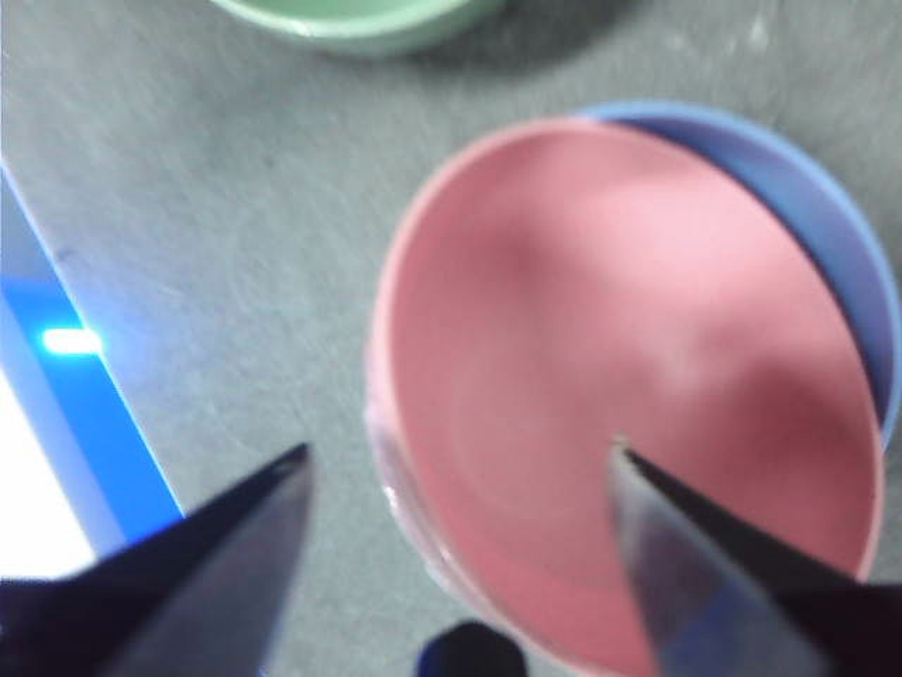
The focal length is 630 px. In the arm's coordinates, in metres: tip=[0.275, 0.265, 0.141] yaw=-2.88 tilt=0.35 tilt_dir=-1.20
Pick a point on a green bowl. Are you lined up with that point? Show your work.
Green bowl: at (353, 27)
Where the gripper would land: (468, 413)
Gap right in the image ≈ -0.035 m
Gap up in the image ≈ 0.116 m
Image right, in the arm's axes = (cos(yaw), sin(yaw)) = (cos(-2.88), sin(-2.88)) = (-0.966, -0.259)
Image up, in the arm's axes = (-sin(yaw), cos(yaw)) = (0.259, -0.966)
Move = gap right × image right + gap up × image up = -0.035 × (-0.966, -0.259) + 0.116 × (0.259, -0.966) = (0.064, -0.103) m
Goal = tip + move = (0.275, 0.265) + (0.064, -0.103) = (0.339, 0.162) m
Distance to move = √(0.064² + (-0.103)²) = 0.121 m
Lined up (within 0.02 m)? 0.121 ≥ 0.02, so no
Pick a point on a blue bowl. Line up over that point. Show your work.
Blue bowl: at (809, 200)
Where the gripper would land: (468, 413)
Gap right in the image ≈ 0.108 m
Gap up in the image ≈ 0.070 m
Image right, in the arm's axes = (cos(yaw), sin(yaw)) = (cos(-2.88), sin(-2.88)) = (-0.966, -0.259)
Image up, in the arm's axes = (-sin(yaw), cos(yaw)) = (0.259, -0.966)
Move = gap right × image right + gap up × image up = 0.108 × (-0.966, -0.259) + 0.070 × (0.259, -0.966) = (-0.086, -0.096) m
Goal = tip + move = (0.275, 0.265) + (-0.086, -0.096) = (0.189, 0.169) m
Distance to move = √((-0.086)² + (-0.096)²) = 0.129 m
Lined up before moving (within 0.02 m)? 0.129 ≥ 0.02, so no
